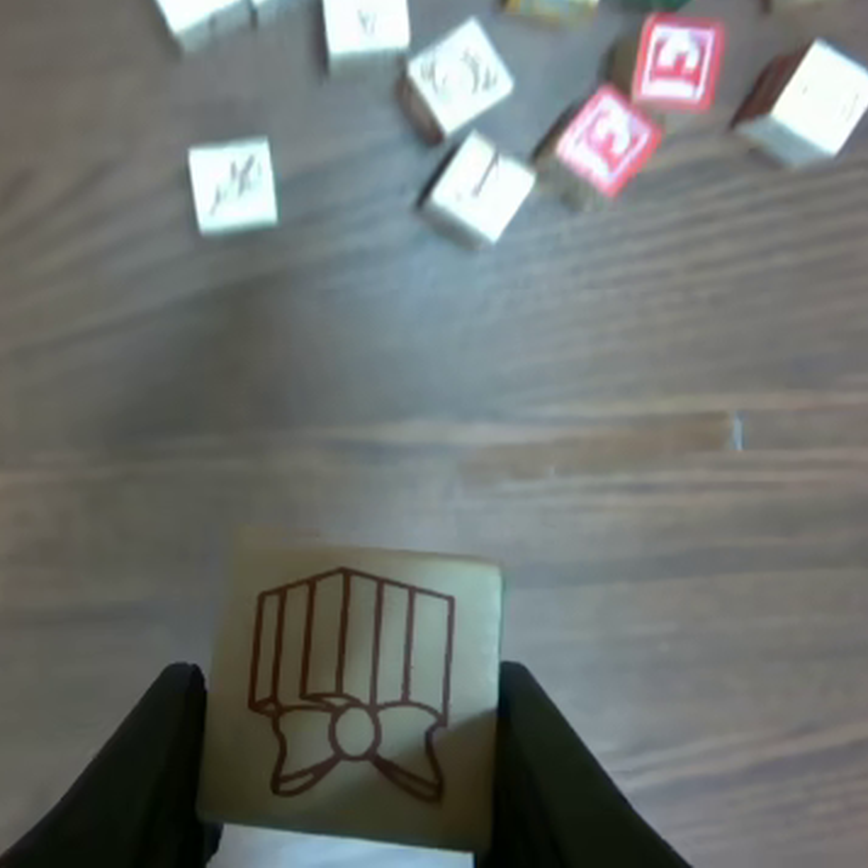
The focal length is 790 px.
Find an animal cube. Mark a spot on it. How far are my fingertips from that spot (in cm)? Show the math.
Where the fingertips would meet: at (315, 712), depth ≈ 9.5 cm
Animal cube: at (458, 81), depth ≈ 28.9 cm
Ahead = object depth - fingertip depth = 28.9 - 9.5 = 19.4 cm
Right of the fingertips ≈ 5.1 cm
Down from the fingertips ≈ -16.3 cm
Straight-line distance = √(ahead² + right² + down²) = √(19.4² + 5.1² + (-16.3)²) = 25.8 cm
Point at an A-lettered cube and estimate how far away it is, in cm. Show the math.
Position in the image: (815, 91)
Edges: (765, 76), (850, 133)
Apparent size = √((850 - 765)² + (133 - 76)²) = 102 px
True size ≈ 3.8 cm
Distance = focal length · true size / apparent size = 790 · 3.8 / 102 = 29.4 cm
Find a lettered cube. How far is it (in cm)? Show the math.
Position in the image: (604, 139)
Edges: (563, 122), (630, 178)
Apparent size = √((630 - 563)² + (178 - 122)²) = 87 px
True size ≈ 3.3 cm
Distance = focal length · true size / apparent size = 790 · 3.3 / 87 = 30.0 cm
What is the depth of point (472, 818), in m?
0.06
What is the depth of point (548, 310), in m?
0.34
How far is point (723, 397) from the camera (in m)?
0.34
